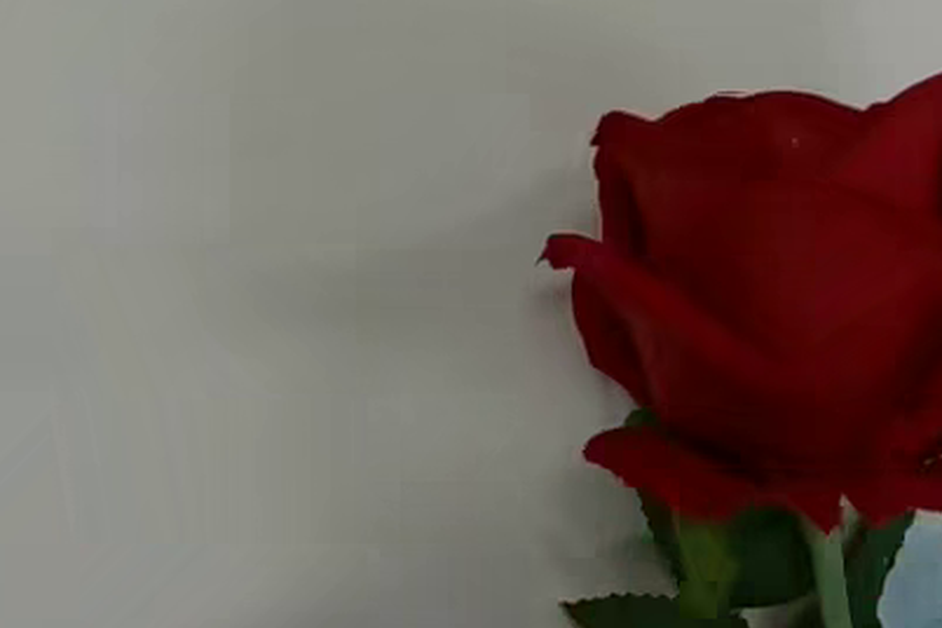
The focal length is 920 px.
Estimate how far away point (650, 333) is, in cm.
13.8
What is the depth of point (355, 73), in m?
0.179
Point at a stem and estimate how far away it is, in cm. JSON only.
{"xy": [826, 554], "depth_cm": 17.5}
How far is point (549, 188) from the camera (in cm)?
18.8
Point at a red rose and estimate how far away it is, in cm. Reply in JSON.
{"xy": [807, 303], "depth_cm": 12.6}
